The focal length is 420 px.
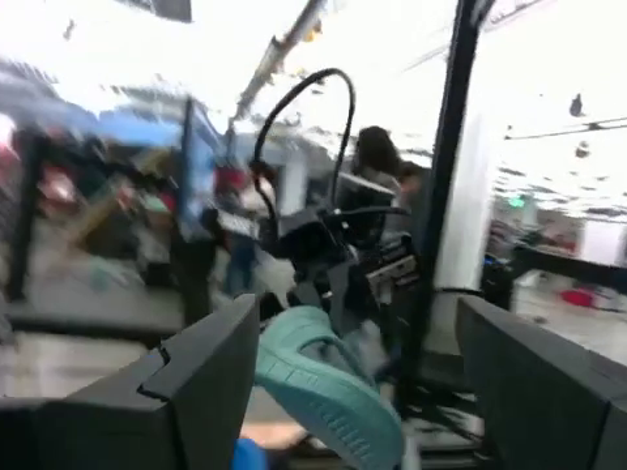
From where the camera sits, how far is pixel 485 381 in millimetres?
89

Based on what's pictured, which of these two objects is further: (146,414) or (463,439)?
(463,439)

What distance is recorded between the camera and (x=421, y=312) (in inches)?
26.85

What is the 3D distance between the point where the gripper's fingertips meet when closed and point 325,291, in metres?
0.292

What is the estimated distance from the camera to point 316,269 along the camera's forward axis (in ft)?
1.396

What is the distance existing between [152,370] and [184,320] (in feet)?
2.288

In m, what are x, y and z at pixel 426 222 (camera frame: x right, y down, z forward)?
(0.162, -0.018, 0.603)

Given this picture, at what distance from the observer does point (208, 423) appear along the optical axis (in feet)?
0.235

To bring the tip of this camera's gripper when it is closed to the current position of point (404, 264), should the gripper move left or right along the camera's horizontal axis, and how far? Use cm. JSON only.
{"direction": "right", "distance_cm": 7.7}

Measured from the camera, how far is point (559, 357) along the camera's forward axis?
7.1cm

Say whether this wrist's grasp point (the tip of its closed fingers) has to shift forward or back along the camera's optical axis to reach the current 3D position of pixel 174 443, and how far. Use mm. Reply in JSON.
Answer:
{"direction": "back", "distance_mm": 50}

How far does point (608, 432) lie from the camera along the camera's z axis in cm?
5.7

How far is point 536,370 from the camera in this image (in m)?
0.072

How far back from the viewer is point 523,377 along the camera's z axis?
0.076 m

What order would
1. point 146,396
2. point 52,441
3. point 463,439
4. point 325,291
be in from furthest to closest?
point 463,439 > point 325,291 > point 146,396 > point 52,441

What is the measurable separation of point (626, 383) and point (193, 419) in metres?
0.066

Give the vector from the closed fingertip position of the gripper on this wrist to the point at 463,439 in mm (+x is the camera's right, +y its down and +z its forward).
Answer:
(298, 405, 759)

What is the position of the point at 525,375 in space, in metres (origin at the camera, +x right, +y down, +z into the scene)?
(0.038, 0.025, 0.075)

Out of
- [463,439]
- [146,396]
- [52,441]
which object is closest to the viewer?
[52,441]

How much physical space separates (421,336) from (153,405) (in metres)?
0.692

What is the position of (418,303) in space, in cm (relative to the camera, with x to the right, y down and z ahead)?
(16.9, 10.9, 67.5)

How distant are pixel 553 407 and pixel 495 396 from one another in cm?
1.8

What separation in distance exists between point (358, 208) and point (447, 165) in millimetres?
203

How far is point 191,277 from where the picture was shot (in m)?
0.725

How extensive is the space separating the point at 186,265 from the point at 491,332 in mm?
689

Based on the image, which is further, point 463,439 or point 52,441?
point 463,439

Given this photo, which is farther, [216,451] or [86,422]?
[216,451]
